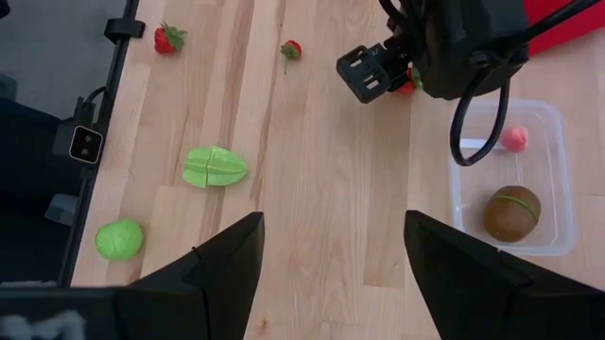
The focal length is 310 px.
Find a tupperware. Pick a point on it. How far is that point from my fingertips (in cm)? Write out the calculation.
Where the fingertips would meet: pixel (332, 224), depth ~ 10.9 cm
Tupperware: pixel (512, 179), depth ~ 37.7 cm
Forward = object depth - fingertip depth = 37.7 - 10.9 = 26.8 cm
Right of the fingertips ~ 25.1 cm
Down from the fingertips ~ -0.9 cm
Distance = sqrt(forward**2 + right**2 + down**2) = sqrt(26.8**2 + 25.1**2 + (-0.9)**2) = 36.7 cm
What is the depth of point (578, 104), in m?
0.390
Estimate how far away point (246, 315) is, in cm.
8.6
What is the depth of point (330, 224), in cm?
38.4
